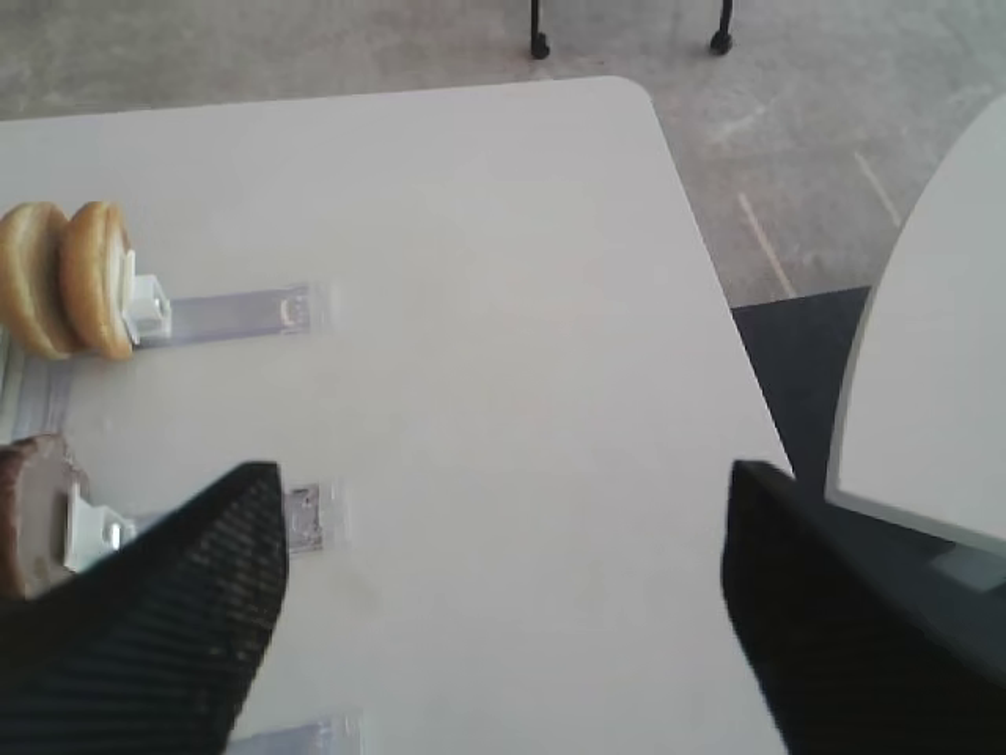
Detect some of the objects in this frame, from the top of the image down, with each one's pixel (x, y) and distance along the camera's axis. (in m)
white table: [532, 392]; 0.502 m
white table: [920, 444]; 0.558 m

